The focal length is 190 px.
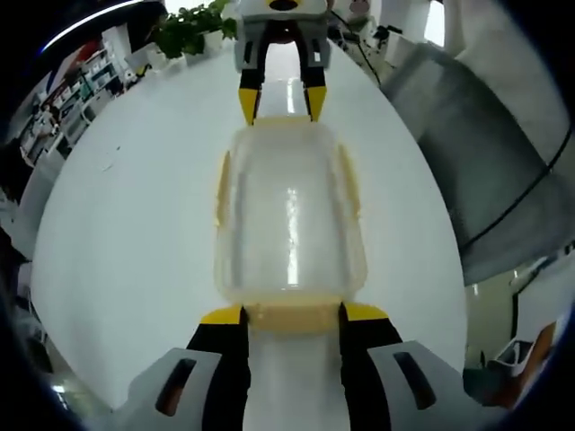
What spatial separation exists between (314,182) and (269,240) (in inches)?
2.83

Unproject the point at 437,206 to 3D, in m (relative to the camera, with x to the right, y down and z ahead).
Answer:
(0.191, -0.012, 0.199)

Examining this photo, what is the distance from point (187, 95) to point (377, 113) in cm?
42.0

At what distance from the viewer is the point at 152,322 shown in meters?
0.139

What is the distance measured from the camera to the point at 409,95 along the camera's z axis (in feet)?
0.958

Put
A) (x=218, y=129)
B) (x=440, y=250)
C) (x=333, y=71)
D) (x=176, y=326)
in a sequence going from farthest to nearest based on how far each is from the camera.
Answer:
(x=333, y=71) → (x=218, y=129) → (x=440, y=250) → (x=176, y=326)

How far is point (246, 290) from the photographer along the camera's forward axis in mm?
158

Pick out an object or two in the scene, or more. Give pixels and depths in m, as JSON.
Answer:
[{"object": "container", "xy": [289, 215], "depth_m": 0.175}, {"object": "yellow latches", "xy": [292, 314], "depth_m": 0.107}]

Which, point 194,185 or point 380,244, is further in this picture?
point 194,185

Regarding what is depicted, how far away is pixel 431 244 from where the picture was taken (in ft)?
0.581

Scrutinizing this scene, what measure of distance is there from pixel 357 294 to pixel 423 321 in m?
0.087

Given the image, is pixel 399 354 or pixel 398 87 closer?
pixel 399 354

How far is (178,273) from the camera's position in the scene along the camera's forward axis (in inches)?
6.52

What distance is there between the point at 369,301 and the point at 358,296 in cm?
1.2

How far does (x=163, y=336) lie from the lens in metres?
0.134

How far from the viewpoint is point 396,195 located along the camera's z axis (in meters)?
0.206

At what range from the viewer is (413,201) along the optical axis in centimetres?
20.2

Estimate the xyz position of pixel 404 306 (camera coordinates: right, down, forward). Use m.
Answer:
(0.112, 0.090, 0.150)
